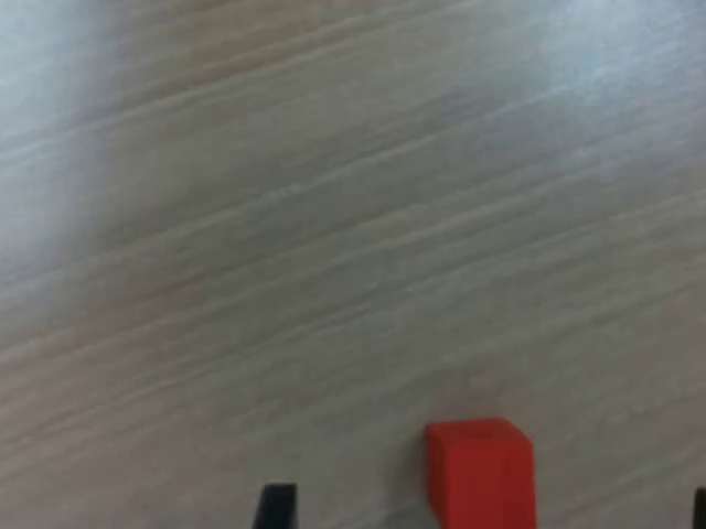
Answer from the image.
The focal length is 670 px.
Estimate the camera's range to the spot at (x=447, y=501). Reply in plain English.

Along the camera's viewing axis, the spot at (x=447, y=501) is 7.3 inches out.

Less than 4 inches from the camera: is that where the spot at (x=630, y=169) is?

No.

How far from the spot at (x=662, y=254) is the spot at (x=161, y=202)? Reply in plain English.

Going straight from the spot at (x=161, y=202) to the spot at (x=662, y=254) covers 6.2 inches.

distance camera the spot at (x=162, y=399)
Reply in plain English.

The picture puts the spot at (x=162, y=399) at a depth of 8.0 inches.

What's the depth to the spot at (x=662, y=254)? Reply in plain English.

The estimated depth of the spot at (x=662, y=254) from the camera is 8.6 inches.

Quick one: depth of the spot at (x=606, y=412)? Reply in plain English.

The distance between the lens and the spot at (x=606, y=412) is 8.5 inches.

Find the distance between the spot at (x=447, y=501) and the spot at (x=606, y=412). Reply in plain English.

Measured in 3D, the distance from the spot at (x=447, y=501) to the spot at (x=606, y=412) is 2.6 inches.

